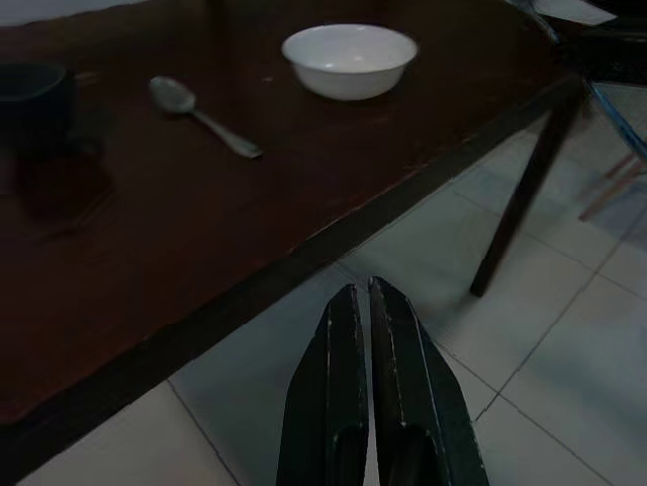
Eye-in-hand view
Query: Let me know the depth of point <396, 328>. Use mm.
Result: 83 mm
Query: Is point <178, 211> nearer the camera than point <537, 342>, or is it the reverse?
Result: Point <178, 211>
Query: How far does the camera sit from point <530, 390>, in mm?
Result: 972 mm
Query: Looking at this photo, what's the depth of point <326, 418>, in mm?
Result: 70 mm
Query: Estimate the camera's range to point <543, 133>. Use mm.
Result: 895 mm
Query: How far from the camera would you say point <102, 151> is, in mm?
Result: 412 mm
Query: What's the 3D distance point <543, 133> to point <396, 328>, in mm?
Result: 961 mm
